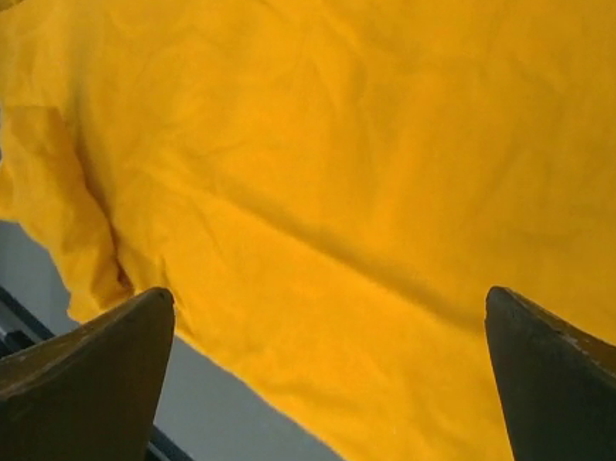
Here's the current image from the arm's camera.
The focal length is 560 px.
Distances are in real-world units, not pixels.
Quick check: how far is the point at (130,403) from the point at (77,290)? They're about 0.277 m apart.
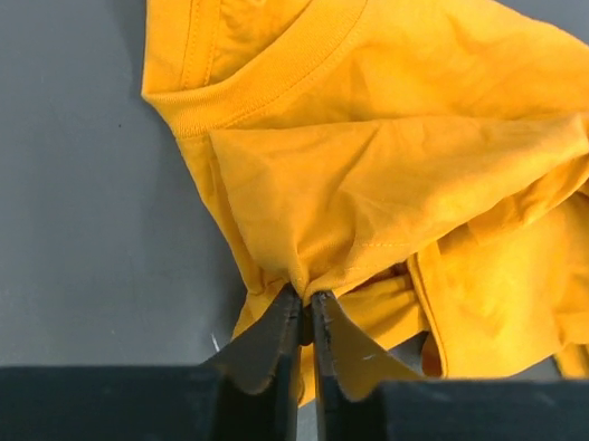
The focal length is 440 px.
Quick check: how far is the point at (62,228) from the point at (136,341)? They're about 0.054 m apart.
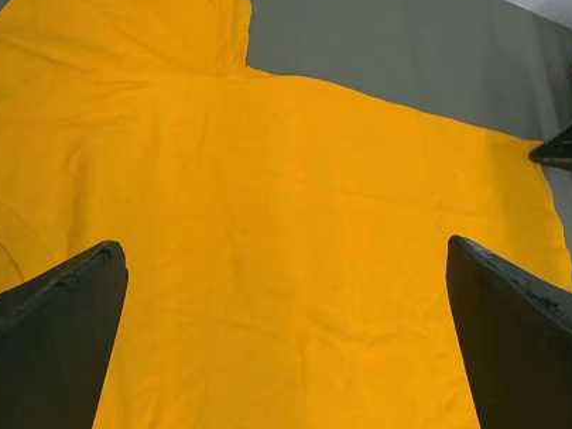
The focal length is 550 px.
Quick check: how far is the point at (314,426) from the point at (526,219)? They're about 0.348 m apart.
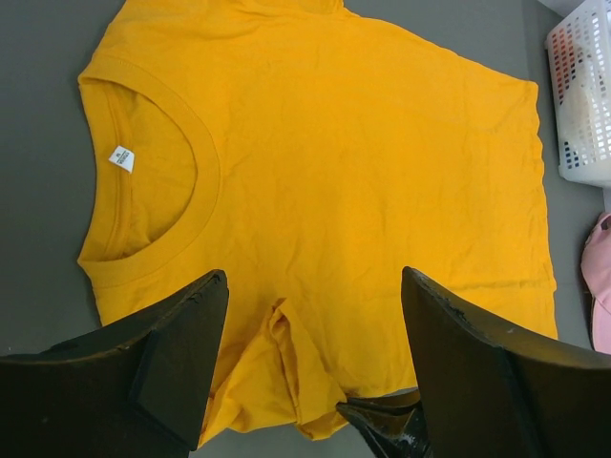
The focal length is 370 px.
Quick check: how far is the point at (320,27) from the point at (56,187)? They're about 0.304 m apart.
